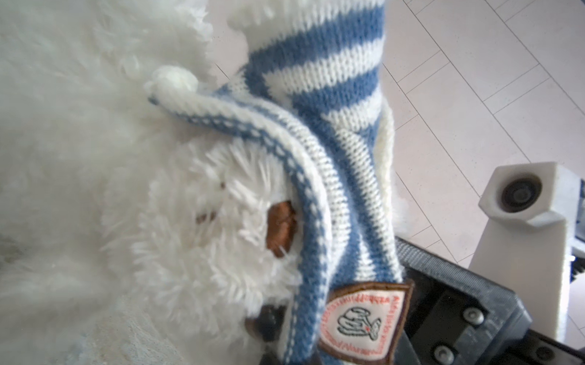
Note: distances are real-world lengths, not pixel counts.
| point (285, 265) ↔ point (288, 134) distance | 3.4 centimetres |
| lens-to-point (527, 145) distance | 57.6 centimetres |
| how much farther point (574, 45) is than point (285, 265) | 51.8 centimetres |
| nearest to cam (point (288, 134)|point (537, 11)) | point (288, 134) |
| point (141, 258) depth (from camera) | 7.2 centimetres |
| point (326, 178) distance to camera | 7.0 centimetres |
